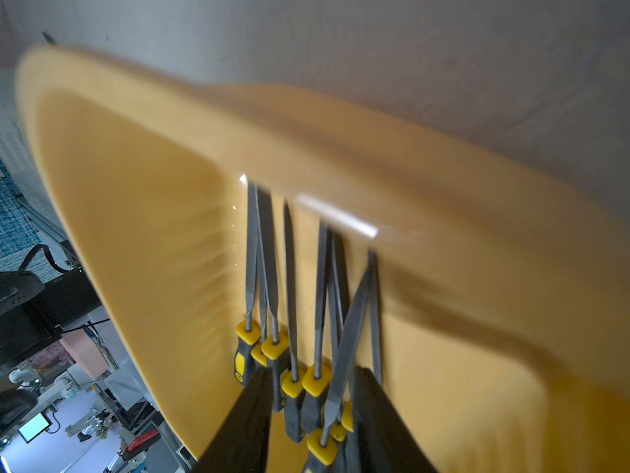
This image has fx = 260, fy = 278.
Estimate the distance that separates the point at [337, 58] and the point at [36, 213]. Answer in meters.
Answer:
Somewhere around 0.664 m.
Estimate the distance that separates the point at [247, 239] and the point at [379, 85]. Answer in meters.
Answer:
Somewhere around 0.087 m.
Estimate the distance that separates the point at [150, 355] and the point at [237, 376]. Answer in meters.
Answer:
Somewhere around 0.068 m.
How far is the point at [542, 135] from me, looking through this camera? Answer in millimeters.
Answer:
Close to 63 mm.
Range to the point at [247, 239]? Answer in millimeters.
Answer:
Looks like 132 mm.
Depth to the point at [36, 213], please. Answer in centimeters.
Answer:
Depth: 48.6 cm.
